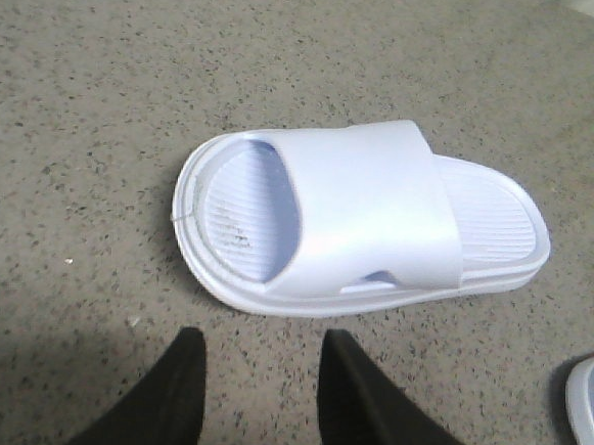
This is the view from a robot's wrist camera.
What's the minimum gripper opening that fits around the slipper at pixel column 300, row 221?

3.7 in.

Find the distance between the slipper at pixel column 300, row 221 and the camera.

8.6 in.

